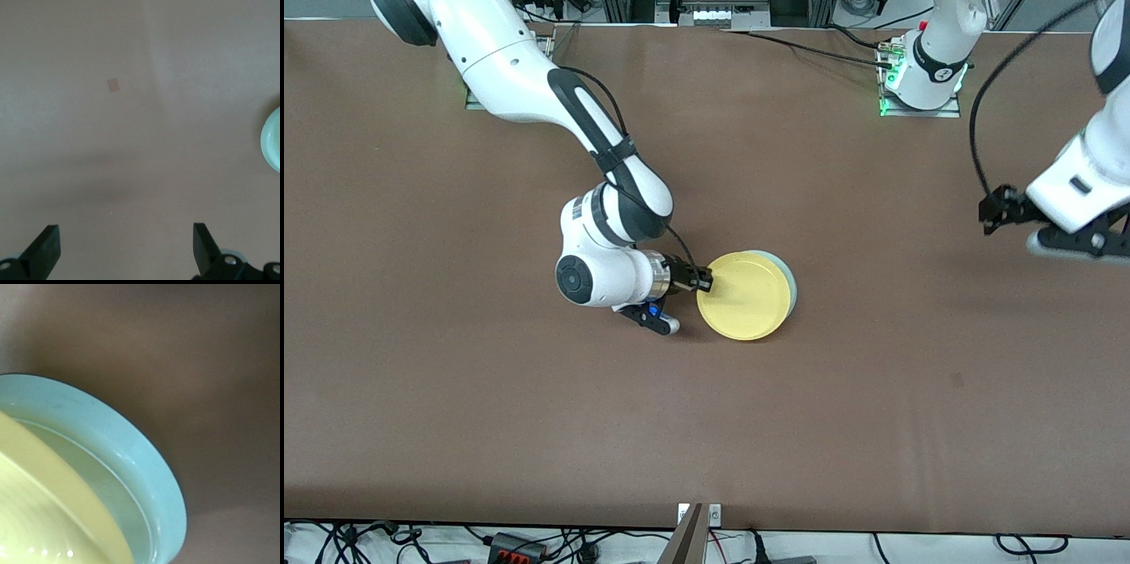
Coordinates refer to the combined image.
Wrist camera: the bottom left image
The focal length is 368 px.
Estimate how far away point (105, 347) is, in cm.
17.9
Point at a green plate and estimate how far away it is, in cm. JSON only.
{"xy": [140, 488], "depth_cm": 19.6}
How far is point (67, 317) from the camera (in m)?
0.18
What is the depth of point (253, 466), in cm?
19.0
